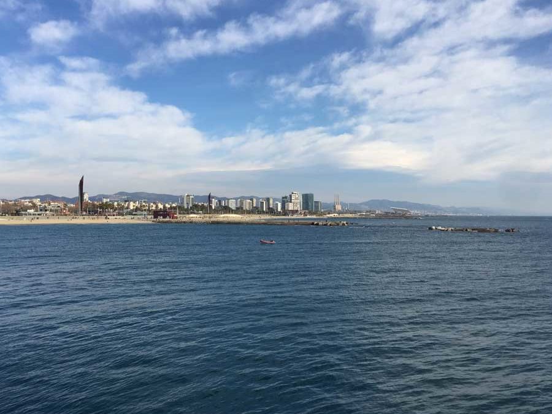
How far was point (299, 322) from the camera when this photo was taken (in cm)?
2262

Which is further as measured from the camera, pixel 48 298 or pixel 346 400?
pixel 48 298

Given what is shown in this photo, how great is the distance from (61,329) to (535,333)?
25846mm

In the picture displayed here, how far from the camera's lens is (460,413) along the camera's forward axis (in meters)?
12.8

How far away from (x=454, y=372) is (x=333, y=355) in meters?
4.94

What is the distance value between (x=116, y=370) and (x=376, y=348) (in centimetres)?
1175

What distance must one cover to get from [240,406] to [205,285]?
2104 centimetres

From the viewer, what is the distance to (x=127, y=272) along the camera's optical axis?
41.5 metres

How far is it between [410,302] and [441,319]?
4.40 m

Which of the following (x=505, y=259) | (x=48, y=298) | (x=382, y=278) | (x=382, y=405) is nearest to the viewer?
(x=382, y=405)

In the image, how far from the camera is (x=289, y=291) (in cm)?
3163

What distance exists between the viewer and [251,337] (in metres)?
19.8

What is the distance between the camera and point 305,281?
36496mm

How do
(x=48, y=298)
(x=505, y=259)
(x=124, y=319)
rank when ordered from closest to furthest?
(x=124, y=319) < (x=48, y=298) < (x=505, y=259)

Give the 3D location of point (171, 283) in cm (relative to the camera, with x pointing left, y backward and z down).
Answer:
(967, -3510, 706)

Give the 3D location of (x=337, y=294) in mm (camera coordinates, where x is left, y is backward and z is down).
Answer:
(-4841, -30382, 6954)

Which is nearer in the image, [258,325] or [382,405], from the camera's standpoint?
[382,405]

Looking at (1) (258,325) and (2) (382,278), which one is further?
(2) (382,278)

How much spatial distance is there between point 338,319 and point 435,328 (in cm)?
538

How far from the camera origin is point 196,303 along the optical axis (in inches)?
1058

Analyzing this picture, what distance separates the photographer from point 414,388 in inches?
568

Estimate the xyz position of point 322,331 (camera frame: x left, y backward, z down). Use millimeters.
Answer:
(-2538, -20919, 6796)

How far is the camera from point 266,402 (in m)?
13.4
